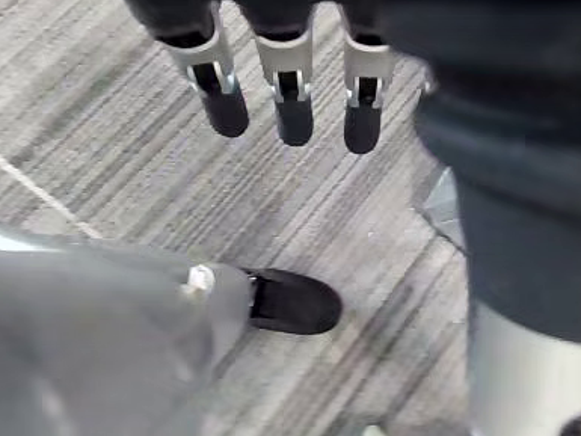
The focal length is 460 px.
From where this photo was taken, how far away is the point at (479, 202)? It's 6 cm away.
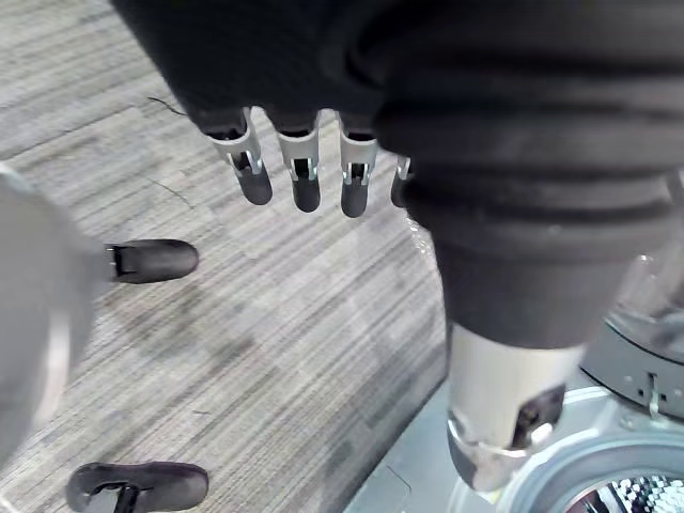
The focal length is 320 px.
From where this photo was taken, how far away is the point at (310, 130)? It's 16 cm away.
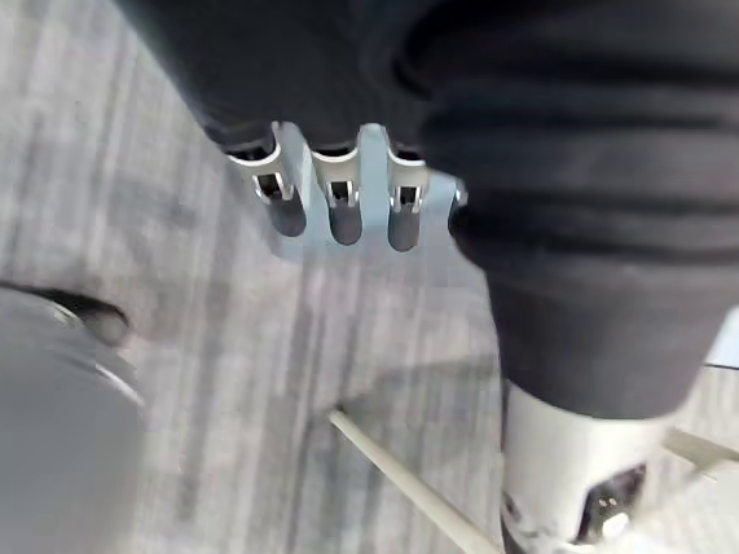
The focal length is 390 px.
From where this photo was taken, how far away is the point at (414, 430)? It's 71 cm away.
